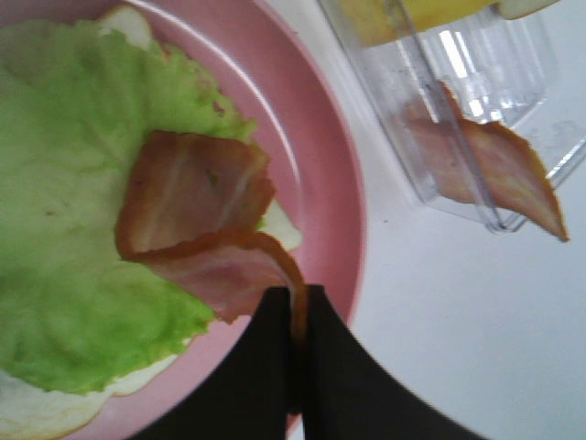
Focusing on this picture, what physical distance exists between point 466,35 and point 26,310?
0.793 feet

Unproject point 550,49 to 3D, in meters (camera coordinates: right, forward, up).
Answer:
(0.159, 0.278, 0.091)

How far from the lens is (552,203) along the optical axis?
0.150 m

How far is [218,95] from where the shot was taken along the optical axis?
0.170 metres

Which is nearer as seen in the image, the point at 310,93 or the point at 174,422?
the point at 174,422

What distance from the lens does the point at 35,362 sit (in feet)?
0.460

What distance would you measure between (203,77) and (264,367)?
119mm

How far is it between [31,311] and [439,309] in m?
0.205

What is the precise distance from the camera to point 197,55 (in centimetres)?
17.1

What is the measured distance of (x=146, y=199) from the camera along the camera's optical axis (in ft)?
0.482

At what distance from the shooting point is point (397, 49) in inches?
7.16

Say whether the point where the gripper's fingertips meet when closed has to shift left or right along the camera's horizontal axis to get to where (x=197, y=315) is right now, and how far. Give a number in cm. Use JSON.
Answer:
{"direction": "left", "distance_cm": 3.4}

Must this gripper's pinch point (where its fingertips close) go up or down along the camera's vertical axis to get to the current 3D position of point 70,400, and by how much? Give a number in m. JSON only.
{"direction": "down", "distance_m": 0.034}

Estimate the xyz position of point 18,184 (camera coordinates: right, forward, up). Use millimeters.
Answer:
(-81, 135, 4)

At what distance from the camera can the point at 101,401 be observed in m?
0.156

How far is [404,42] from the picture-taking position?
0.575ft

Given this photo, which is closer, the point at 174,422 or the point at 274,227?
the point at 174,422

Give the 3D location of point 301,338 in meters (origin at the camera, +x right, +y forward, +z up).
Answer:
(0.002, 0.098, -0.030)

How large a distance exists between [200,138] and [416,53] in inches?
3.46

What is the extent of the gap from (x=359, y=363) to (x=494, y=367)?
0.802ft

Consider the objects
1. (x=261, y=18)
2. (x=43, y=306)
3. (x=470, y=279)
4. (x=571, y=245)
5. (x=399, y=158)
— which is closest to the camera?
(x=43, y=306)

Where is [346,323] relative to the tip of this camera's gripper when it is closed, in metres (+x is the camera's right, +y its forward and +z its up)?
(0.024, 0.072, -0.021)

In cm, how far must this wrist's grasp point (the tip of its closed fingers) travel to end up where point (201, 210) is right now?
5.3

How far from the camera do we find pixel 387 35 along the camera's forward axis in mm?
182

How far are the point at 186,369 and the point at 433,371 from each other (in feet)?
0.477

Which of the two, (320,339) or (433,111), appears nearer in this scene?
(320,339)

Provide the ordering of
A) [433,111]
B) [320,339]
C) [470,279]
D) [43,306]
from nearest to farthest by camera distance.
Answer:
1. [320,339]
2. [43,306]
3. [433,111]
4. [470,279]
